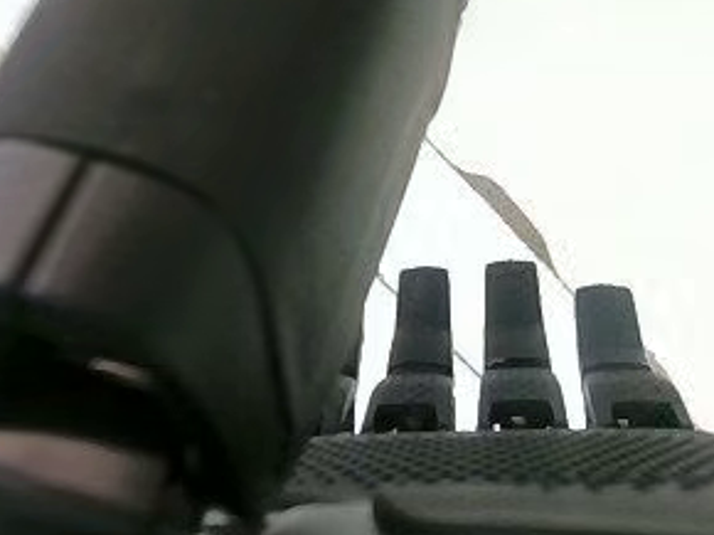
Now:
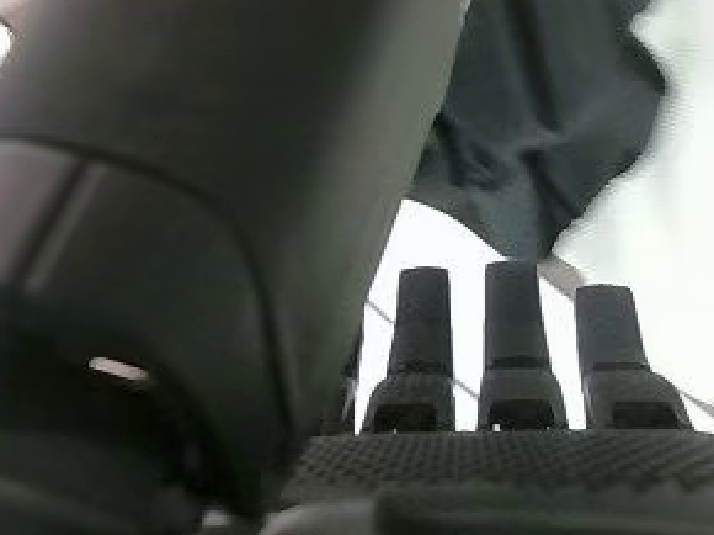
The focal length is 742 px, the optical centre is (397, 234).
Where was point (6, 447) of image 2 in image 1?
on the gripper
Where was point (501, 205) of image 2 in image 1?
out of view
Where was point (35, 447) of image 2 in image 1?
on the gripper
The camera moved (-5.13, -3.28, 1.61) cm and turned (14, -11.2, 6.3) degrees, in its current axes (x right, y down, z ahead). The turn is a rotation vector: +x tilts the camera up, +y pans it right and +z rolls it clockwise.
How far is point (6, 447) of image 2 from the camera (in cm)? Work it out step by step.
In image 1: it moves with the camera, so can't triangulate
Estimated depth ≈ 4.5 cm
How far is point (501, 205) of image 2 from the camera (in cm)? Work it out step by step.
In image 1: out of view, so can't triangulate
Estimated depth ≈ 42.7 cm
